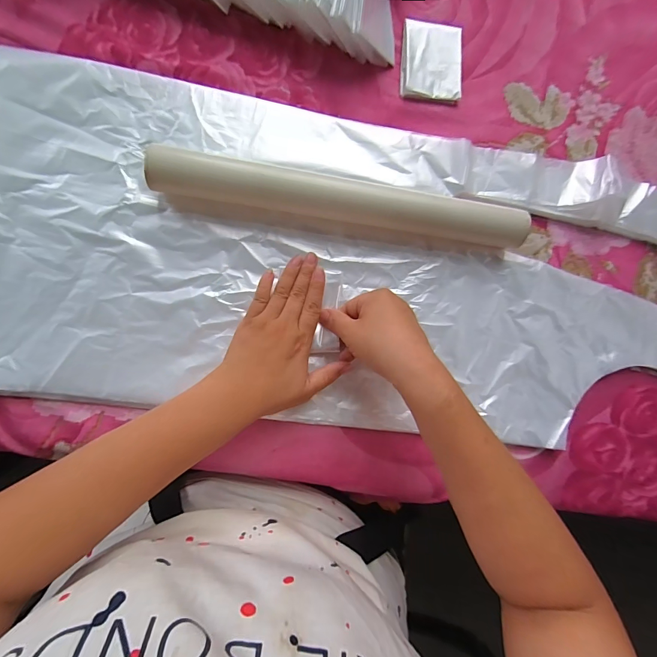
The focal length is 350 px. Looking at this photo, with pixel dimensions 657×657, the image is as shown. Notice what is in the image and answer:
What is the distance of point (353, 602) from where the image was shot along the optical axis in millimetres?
215

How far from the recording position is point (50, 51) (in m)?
0.316

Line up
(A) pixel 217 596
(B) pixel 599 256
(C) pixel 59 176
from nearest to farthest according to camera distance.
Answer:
(A) pixel 217 596 < (C) pixel 59 176 < (B) pixel 599 256

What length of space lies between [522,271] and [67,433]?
0.473m

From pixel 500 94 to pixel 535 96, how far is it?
0.040m

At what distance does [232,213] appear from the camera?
326mm

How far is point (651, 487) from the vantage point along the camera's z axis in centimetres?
39.6

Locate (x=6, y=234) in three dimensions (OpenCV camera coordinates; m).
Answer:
(-0.285, -0.084, 0.305)

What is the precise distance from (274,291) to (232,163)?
0.116m

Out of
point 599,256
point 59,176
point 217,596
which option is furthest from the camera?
point 599,256

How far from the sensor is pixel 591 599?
0.240m

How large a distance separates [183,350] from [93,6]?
333mm

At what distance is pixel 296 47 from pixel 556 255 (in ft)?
1.159

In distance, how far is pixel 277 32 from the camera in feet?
1.144

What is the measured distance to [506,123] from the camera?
38.1 cm

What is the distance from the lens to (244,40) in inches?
13.49

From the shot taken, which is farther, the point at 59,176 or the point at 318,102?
the point at 318,102

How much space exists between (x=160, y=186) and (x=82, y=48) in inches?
6.19

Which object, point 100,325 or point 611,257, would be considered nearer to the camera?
point 100,325

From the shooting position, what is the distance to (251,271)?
0.337 m

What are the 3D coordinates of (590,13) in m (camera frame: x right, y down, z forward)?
(0.296, -0.357, 0.391)

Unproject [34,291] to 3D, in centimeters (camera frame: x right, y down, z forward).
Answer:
(-26.6, -3.3, 31.2)
